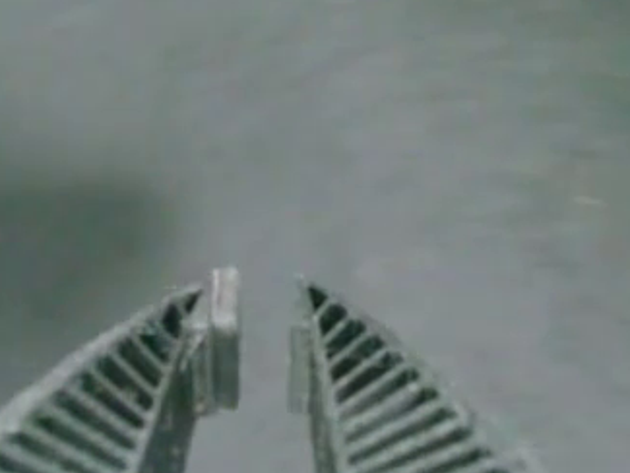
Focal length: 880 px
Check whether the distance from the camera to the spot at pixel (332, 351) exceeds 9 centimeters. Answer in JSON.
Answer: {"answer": true}
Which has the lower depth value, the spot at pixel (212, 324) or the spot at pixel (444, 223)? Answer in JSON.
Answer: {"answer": "spot at pixel (212, 324)"}
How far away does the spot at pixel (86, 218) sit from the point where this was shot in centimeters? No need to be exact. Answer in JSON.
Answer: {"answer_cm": 17}
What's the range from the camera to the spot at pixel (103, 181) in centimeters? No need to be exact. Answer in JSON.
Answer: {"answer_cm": 16}
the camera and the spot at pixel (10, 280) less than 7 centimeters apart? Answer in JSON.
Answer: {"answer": false}
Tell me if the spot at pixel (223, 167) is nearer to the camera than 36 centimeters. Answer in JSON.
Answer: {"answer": true}
